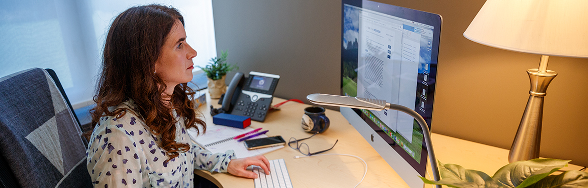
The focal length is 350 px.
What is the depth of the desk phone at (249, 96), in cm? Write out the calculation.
Edge pixels: (267, 73), (252, 120)
Physical size across the line of sight ≈ 22.7 cm
Size in pixels = √((267 − 252)² + (120 − 73)²) = 49 px
Depth = focal length × physical size ÷ size in pixels = 350 × 22.7 ÷ 49 = 162.1 cm
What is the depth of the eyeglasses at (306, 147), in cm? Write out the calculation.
Edge pixels: (290, 148), (338, 139)
Physical size across the line of sight ≈ 18.0 cm
Size in pixels = √((338 − 290)² + (148 − 139)²) = 49 px
Depth = focal length × physical size ÷ size in pixels = 350 × 18.0 ÷ 49 = 128.6 cm
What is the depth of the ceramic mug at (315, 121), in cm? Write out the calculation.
Edge pixels: (301, 120), (329, 120)
Physical size across the line of sight ≈ 11.1 cm
Size in pixels = 329 − 301 = 28 px
Depth = focal length × physical size ÷ size in pixels = 350 × 11.1 ÷ 28 = 138.8 cm
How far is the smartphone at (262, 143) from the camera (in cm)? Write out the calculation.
Edge pixels: (244, 145), (284, 139)
Physical size across the line of sight ≈ 14.8 cm
Size in pixels = √((284 − 244)² + (145 − 139)²) = 40 px
Depth = focal length × physical size ÷ size in pixels = 350 × 14.8 ÷ 40 = 129.5 cm
